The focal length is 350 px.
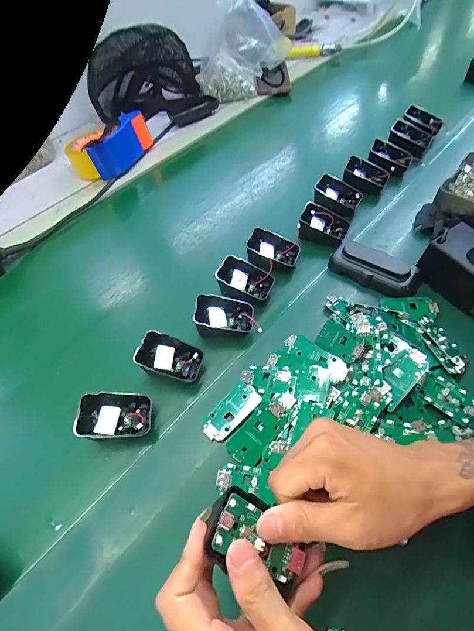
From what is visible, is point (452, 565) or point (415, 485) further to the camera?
point (452, 565)

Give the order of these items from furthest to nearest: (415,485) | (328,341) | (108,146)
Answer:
(108,146), (328,341), (415,485)

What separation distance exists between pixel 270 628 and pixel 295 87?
1266 mm

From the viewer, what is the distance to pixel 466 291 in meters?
0.40

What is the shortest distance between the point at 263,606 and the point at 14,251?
559 mm

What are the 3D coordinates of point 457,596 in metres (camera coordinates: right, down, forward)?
(0.167, 0.212, 0.263)

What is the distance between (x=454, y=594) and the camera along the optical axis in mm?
264

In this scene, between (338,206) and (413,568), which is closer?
(413,568)

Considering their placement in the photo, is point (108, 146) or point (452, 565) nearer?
point (452, 565)

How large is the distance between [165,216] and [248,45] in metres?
0.39

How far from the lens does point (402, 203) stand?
0.53 meters

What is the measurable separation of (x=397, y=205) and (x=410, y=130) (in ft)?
0.61

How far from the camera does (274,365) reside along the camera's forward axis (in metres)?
0.37

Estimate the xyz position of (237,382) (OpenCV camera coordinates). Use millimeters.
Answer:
(1, 71, 366)

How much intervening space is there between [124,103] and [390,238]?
649mm

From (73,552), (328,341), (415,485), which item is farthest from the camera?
(328,341)

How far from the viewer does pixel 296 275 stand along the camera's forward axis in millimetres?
465

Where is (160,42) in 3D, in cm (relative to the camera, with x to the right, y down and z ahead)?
(-16.4, -58.5, 74.1)

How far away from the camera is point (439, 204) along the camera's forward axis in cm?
47.7

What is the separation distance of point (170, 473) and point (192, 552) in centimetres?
12.8

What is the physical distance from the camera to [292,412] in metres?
0.33

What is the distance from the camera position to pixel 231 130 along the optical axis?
84.1cm

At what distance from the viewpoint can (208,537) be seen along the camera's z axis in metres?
0.21
